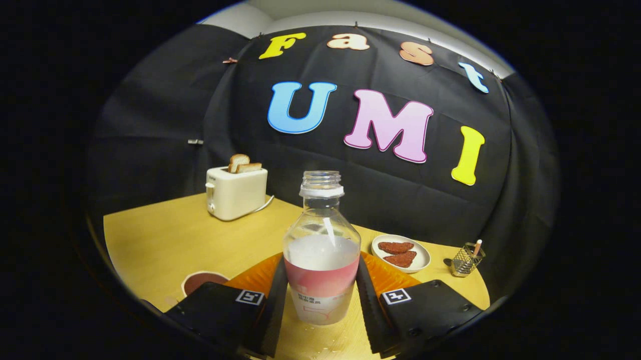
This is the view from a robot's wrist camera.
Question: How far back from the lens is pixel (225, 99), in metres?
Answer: 0.763 m

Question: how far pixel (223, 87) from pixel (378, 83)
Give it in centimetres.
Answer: 96.3 cm

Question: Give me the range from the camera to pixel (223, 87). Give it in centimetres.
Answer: 72.8 cm

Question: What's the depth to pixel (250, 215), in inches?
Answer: 19.3 in

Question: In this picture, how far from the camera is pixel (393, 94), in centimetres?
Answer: 54.8 cm

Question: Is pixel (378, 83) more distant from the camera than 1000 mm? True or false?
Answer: false

